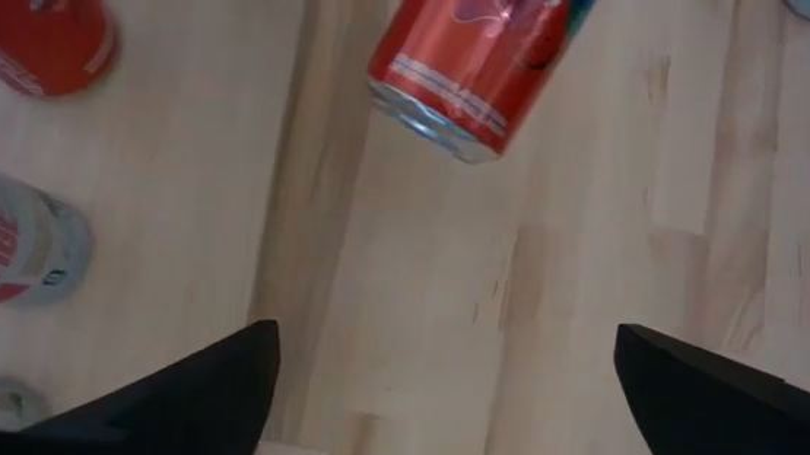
Is the can near (21, 242) sitting left or right of the fingertips? left
What's the along-axis gap between the gripper tips and the can near (21, 242)? That'd be 79 mm.
